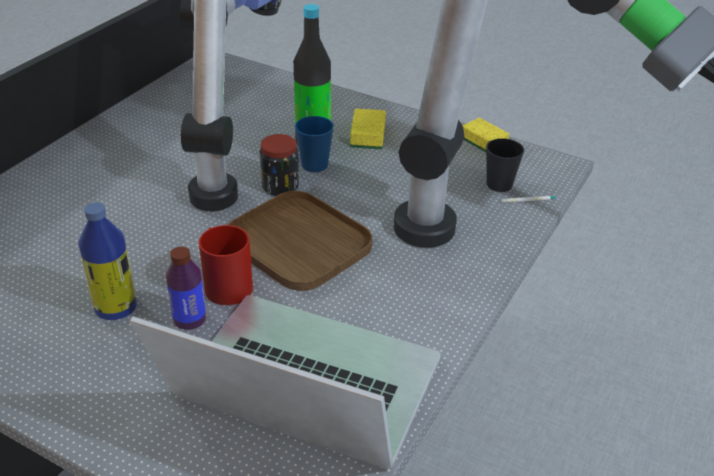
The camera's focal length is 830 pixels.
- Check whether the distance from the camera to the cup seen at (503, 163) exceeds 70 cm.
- Yep
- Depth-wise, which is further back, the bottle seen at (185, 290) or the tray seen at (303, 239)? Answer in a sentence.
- It's the tray.
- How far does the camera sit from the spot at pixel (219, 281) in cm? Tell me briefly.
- Somewhere near 135 cm.
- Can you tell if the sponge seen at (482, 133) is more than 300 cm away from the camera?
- Nope
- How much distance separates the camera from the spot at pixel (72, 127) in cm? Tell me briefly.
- Estimated at 180 cm.
